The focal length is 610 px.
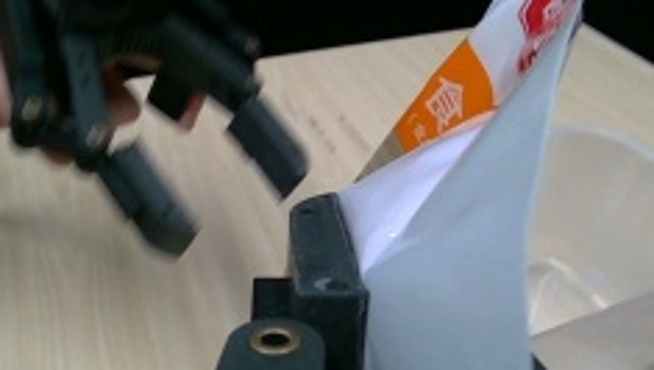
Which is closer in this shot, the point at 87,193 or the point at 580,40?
the point at 87,193

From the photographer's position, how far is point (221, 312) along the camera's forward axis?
33.0 centimetres

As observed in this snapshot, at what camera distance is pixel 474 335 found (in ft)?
0.20

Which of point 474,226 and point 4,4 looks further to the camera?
point 4,4

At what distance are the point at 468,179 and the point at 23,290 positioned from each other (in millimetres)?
331

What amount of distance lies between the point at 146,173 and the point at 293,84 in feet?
1.13

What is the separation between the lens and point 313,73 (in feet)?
1.80

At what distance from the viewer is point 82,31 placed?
0.22 metres

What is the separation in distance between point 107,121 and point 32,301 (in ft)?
0.58

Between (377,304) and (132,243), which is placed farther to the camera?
(132,243)

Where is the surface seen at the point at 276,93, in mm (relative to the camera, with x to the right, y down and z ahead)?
(-44, -79, 521)

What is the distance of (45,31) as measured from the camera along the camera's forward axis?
0.706ft

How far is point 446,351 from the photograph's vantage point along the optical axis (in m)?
0.07

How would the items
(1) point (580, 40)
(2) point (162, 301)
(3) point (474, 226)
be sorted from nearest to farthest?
(3) point (474, 226), (2) point (162, 301), (1) point (580, 40)

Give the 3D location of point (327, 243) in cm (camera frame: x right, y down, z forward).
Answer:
(0.0, 0.9, 9.3)

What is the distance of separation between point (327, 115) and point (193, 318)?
0.23 metres

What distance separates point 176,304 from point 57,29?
172 millimetres

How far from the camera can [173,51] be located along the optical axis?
24.7cm

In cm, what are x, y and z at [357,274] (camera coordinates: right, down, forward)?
(0.4, 1.2, 8.4)

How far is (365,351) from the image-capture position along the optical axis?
0.262 ft

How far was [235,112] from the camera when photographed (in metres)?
0.25

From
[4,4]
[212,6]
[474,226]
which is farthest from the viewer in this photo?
[212,6]

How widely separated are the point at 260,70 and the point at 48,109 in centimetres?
36.1
